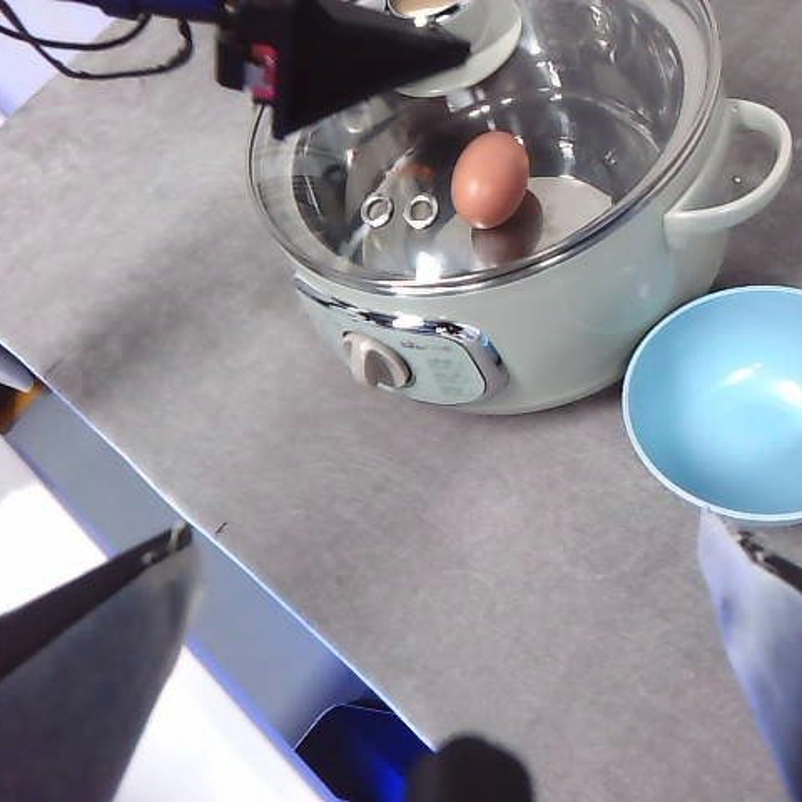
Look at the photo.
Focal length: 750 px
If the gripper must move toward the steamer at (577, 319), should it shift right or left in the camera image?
right

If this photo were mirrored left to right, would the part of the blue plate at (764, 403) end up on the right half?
no

